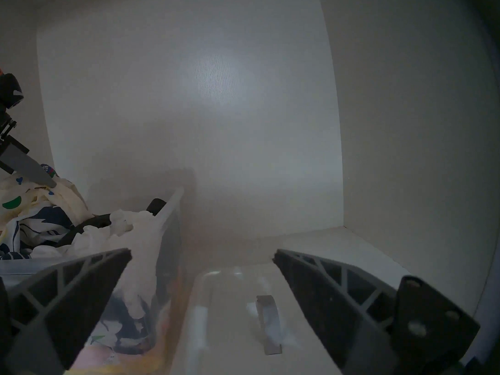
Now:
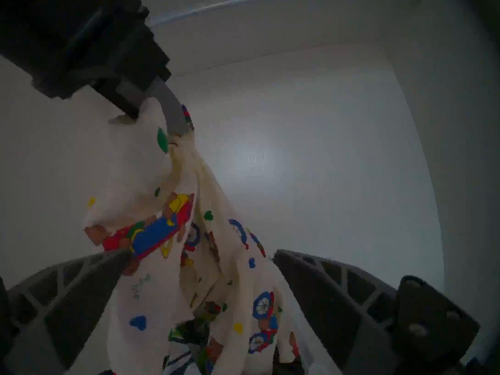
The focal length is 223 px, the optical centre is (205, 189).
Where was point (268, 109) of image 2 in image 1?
[181, 8]
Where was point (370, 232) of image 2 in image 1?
[266, 128]
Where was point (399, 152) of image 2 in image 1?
[305, 55]
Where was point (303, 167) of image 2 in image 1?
[210, 65]
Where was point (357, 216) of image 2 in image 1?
[256, 113]
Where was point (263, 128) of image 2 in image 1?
[175, 27]
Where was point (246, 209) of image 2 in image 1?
[158, 104]
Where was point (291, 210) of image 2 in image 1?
[197, 105]
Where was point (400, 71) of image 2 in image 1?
out of view
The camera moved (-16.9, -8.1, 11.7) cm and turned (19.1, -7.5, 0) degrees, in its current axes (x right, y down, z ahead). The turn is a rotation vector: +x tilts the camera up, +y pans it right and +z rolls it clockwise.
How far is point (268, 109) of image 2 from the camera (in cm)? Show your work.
Match in image 1: (181, 8)
Lens distortion: too large to triangulate
Depth ~ 65.1 cm
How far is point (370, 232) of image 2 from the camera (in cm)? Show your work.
Match in image 1: (266, 128)
Lens distortion: too large to triangulate
Depth ~ 55.7 cm
